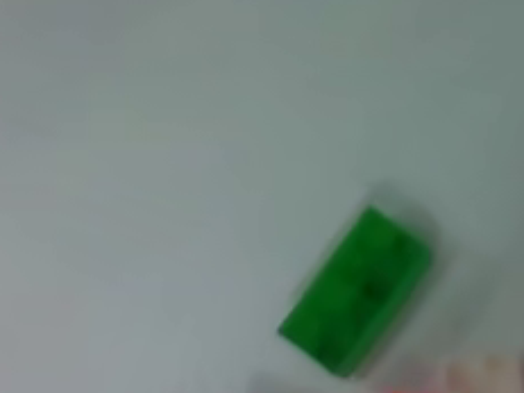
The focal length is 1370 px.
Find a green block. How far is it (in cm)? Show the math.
Position in the image: (361, 289)
Edges: (312, 356), (403, 230)
Apparent size = √((403 − 312)² + (356 − 230)²) = 155 px
Real size ≈ 3.1 cm
Depth = focal length × real size ÷ apparent size = 1370 × 3.1 ÷ 155 = 27.4 cm
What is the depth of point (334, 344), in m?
0.28
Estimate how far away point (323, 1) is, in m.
0.30
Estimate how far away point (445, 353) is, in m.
0.28
